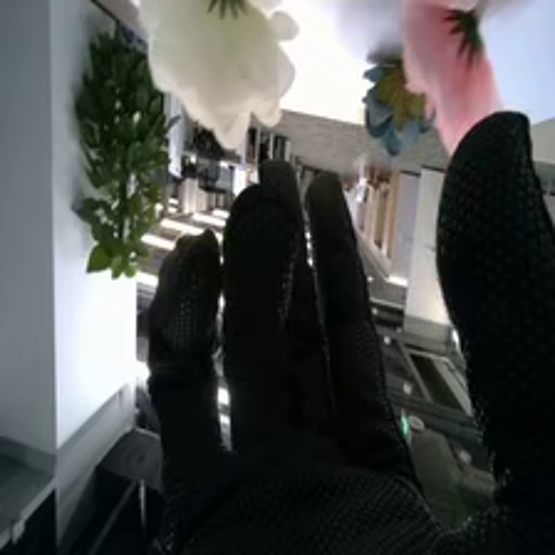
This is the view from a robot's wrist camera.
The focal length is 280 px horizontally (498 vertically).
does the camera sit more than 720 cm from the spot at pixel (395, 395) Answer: No
